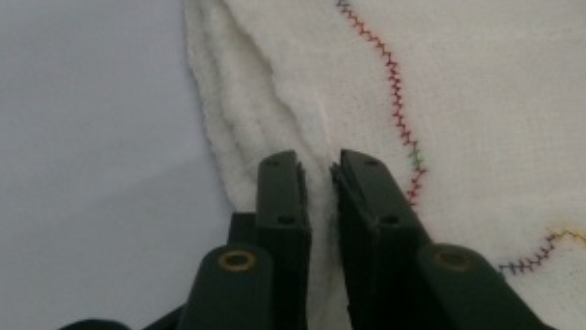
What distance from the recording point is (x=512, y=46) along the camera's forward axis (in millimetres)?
130

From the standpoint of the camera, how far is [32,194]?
0.11 metres

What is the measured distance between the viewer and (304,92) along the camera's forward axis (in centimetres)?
10.3

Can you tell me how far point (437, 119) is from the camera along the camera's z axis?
0.11 m

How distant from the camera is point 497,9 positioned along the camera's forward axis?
0.14 metres

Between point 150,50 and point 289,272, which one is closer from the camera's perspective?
point 289,272

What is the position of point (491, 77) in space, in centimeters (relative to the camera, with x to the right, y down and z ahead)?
(5.3, -2.3, 12.3)

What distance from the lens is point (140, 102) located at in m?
0.12

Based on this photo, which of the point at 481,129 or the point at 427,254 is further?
the point at 481,129

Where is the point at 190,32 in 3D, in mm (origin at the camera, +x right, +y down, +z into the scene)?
(-30, -38, 129)

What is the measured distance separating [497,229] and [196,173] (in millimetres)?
74

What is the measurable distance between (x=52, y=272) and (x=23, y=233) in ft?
0.04

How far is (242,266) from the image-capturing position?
66 mm

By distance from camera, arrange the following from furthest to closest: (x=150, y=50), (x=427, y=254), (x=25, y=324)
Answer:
1. (x=150, y=50)
2. (x=25, y=324)
3. (x=427, y=254)

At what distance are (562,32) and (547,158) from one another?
49 mm

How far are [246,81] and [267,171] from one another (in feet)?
0.09

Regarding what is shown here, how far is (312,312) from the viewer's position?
89 mm

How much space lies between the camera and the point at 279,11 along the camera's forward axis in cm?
11.6

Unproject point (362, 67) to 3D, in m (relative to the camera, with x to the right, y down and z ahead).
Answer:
(0.017, -0.024, 0.112)

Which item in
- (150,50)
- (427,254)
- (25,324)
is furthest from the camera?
(150,50)

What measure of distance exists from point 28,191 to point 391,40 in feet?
0.33

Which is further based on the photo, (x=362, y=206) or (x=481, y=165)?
(x=481, y=165)
